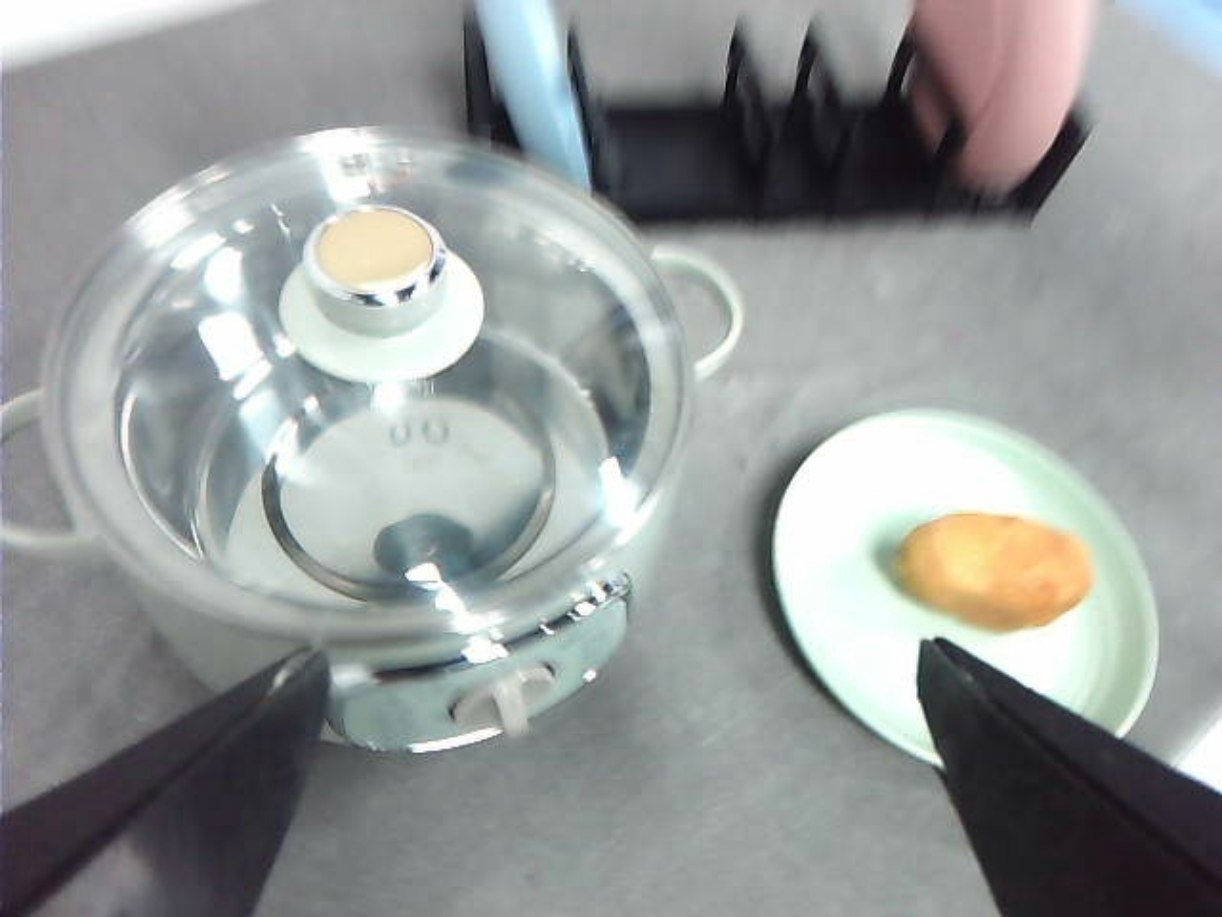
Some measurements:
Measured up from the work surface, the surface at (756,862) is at 0in.
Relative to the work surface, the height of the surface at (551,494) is 2in.
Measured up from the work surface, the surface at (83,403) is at 5in.
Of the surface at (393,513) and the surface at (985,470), the surface at (393,513) is higher.
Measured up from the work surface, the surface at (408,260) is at 8in.
